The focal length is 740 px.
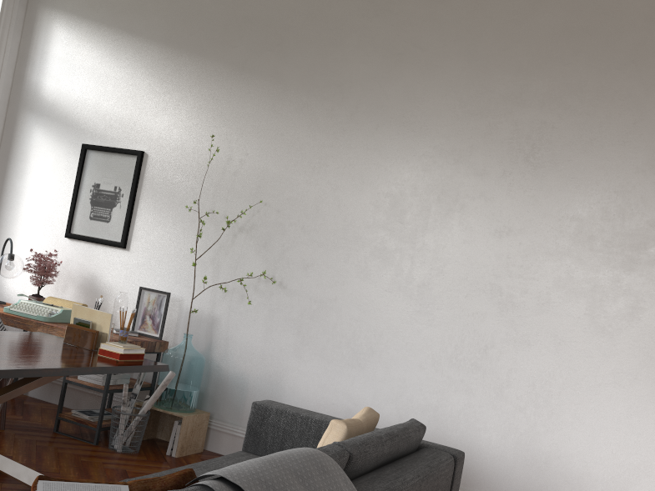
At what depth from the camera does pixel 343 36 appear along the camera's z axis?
18.3 feet

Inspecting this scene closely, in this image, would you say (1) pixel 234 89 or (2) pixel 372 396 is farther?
(1) pixel 234 89

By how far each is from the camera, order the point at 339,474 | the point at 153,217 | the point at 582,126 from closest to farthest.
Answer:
the point at 339,474, the point at 582,126, the point at 153,217

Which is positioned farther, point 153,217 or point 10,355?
point 153,217

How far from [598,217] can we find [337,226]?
1.79m

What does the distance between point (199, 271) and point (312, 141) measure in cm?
135

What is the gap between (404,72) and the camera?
5.34 meters

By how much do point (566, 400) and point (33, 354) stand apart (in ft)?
10.4

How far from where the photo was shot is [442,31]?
5.27 metres

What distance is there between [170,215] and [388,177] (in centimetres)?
184

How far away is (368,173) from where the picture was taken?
5.35m

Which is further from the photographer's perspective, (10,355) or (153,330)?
(153,330)

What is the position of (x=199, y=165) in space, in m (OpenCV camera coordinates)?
(-1.02, -0.63, 5.92)

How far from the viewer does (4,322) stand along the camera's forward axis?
17.9 ft

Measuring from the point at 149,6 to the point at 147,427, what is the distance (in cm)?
346

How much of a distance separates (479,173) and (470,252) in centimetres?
54

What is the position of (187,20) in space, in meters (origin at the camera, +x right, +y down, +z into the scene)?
(-1.14, -1.83, 6.15)

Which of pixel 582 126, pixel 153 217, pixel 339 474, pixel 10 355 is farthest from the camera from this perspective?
pixel 153 217

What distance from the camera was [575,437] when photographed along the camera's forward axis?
15.0 ft

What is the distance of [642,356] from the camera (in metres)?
4.48

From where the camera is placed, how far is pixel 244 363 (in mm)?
5532

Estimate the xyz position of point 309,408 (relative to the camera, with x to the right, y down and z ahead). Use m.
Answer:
(-0.13, 1.18, 5.28)

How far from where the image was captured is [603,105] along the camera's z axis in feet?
15.7
